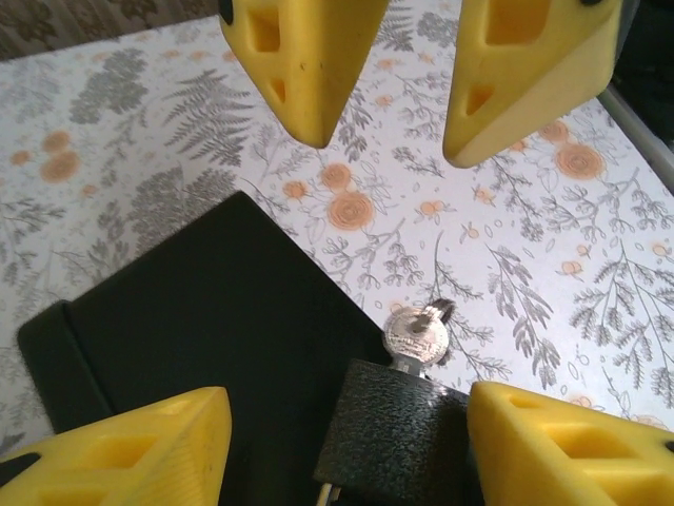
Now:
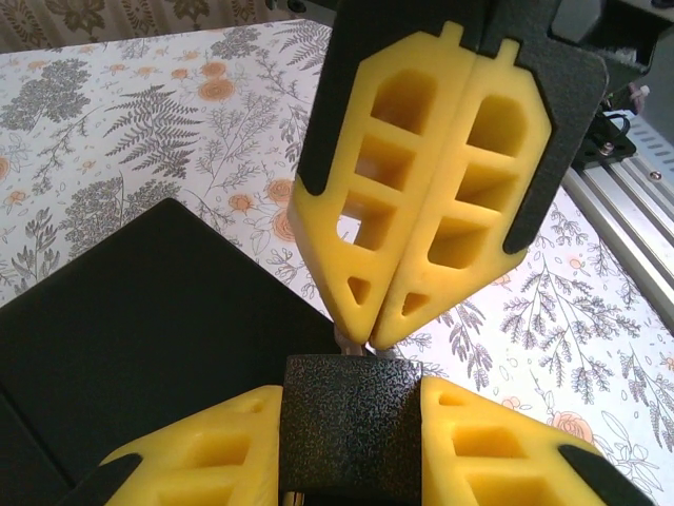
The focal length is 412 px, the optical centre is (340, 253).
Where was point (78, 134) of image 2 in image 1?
[139, 125]
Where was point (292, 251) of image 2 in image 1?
[348, 240]
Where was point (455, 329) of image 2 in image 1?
[519, 323]
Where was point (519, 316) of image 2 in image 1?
[592, 310]
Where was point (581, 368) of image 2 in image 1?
[664, 368]
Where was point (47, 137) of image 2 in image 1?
[112, 130]
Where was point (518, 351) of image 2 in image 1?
[590, 348]
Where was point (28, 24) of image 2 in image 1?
[89, 16]
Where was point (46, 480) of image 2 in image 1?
moved
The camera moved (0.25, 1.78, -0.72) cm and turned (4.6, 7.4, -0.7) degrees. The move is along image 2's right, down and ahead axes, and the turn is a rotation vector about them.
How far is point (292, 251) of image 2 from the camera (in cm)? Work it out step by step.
Match in image 1: (348, 240)
Lens distortion: small
With the camera's turn undone = (348, 240) rotated by (-4.6, -7.4, 0.7) degrees = (295, 273)
Shift in y = 273 - 251 = 22 px
Pixels from centre = 273 - 253 = 20 px
Depth = (focal length × move down - pixels from centre × move ahead) / shift = (412 × 1.78 - 20 × (-0.72)) / 22 = (733.36 - (-14.4)) / 22 = 747.76 / 22 = 34.0 cm
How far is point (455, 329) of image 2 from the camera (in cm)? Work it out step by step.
Match in image 1: (519, 323)
Lens distortion: small
With the camera's turn undone = (519, 323) rotated by (-4.6, -7.4, 0.7) degrees = (460, 355)
Shift in y = 355 - 329 = 26 px
Pixels from centre = 355 - 253 = 102 px
Depth = (focal length × move down - pixels from centre × move ahead) / shift = (412 × 1.78 - 102 × (-0.72)) / 26 = (733.36 - (-73.44)) / 26 = 806.8 / 26 = 31.0 cm
